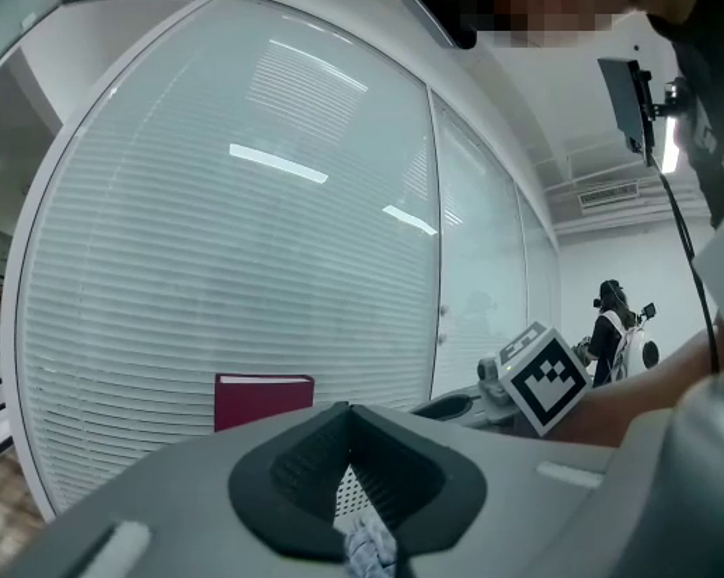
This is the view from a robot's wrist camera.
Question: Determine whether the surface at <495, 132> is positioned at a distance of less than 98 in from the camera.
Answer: yes

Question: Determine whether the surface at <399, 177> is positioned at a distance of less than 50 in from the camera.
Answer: yes

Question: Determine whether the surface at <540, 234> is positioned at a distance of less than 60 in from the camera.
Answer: no

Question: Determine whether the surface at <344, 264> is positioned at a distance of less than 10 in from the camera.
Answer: no

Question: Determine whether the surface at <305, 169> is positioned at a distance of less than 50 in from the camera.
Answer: yes

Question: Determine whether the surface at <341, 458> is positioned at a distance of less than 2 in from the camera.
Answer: no

